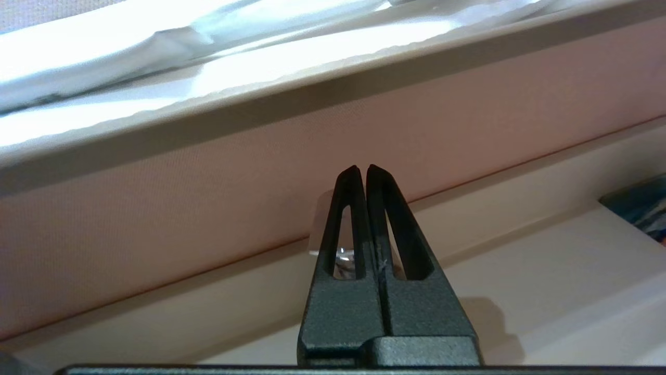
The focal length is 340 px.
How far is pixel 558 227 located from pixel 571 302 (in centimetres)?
8.3

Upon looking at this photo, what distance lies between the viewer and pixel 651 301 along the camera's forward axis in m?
0.29

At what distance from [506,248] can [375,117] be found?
0.22 m

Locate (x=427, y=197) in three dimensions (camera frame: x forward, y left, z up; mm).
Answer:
(303, -85, -5)

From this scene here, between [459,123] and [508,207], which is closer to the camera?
[459,123]

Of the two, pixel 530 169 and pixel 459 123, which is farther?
pixel 530 169

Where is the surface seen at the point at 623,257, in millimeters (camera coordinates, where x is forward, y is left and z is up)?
(320, -279, -62)

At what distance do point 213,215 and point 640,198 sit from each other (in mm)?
425

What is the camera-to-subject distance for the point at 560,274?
0.32m

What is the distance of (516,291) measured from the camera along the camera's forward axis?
0.32m

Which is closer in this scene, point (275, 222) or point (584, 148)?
point (275, 222)

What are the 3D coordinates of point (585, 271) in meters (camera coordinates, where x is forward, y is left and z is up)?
(0.319, -0.242, -0.075)

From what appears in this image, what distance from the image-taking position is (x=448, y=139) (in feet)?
0.89

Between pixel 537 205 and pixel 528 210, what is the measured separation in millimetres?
11

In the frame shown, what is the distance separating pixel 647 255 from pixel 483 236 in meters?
0.15

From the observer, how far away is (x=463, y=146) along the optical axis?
0.930 feet

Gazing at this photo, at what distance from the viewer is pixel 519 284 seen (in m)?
0.32

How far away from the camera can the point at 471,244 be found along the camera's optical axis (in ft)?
1.11

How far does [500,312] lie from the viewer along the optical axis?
305 mm

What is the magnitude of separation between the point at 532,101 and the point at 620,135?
135 millimetres

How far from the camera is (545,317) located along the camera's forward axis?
29.8cm
